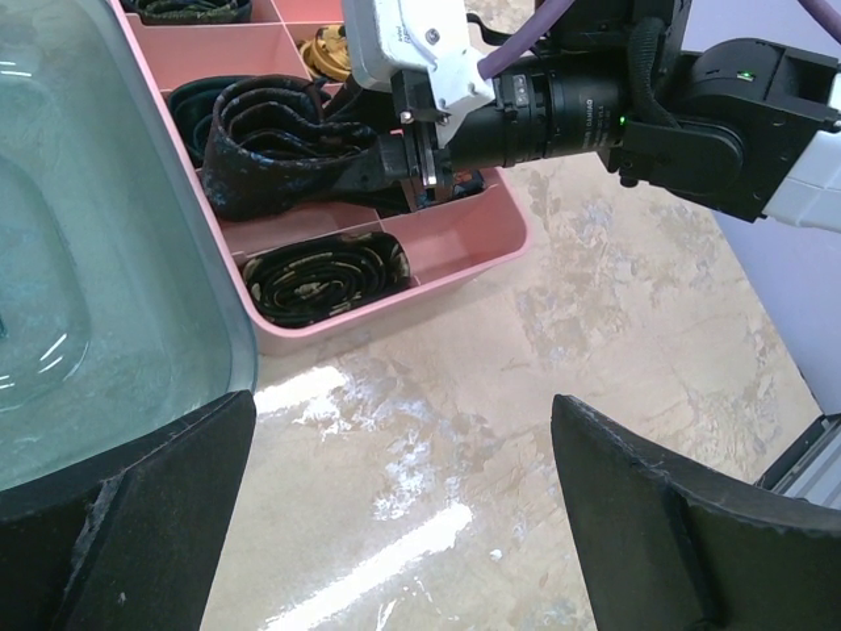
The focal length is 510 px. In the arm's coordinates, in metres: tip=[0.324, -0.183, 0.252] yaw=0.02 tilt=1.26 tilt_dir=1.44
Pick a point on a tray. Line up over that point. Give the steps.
Tray: at (454, 242)
Where the gripper would land: (272, 475)
Error right in the picture ≈ 0.141 m
Error up in the picture ≈ 0.211 m
Picture right, in the arm's axes = (cos(yaw), sin(yaw)) = (cos(0.02), sin(0.02)) = (1.000, 0.020)
Picture up, in the arm's axes = (-sin(yaw), cos(yaw)) = (-0.020, 1.000)
Move = error right × picture right + error up × picture up = 0.141 × (1.000, 0.020) + 0.211 × (-0.020, 1.000) = (0.137, 0.214) m
Goal = tip + move = (0.324, -0.183) + (0.137, 0.214) = (0.461, 0.031) m
Length of the move = √(0.137² + 0.214²) = 0.254 m
Already lined up (within 0.02 m)? 0.254 ≥ 0.02, so no
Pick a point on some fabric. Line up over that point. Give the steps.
Fabric: at (276, 154)
Where the gripper would land: (272, 475)
Error right in the picture ≈ -0.035 m
Error up in the picture ≈ 0.166 m
Picture right, in the arm's axes = (cos(yaw), sin(yaw)) = (cos(0.02), sin(0.02)) = (1.000, 0.020)
Picture up, in the arm's axes = (-sin(yaw), cos(yaw)) = (-0.020, 1.000)
Move = error right × picture right + error up × picture up = -0.035 × (1.000, 0.020) + 0.166 × (-0.020, 1.000) = (-0.038, 0.165) m
Goal = tip + move = (0.324, -0.183) + (-0.038, 0.165) = (0.286, -0.018) m
Length of the move = √((-0.038)² + 0.165²) = 0.169 m
Already lined up (within 0.02 m)? 0.169 ≥ 0.02, so no
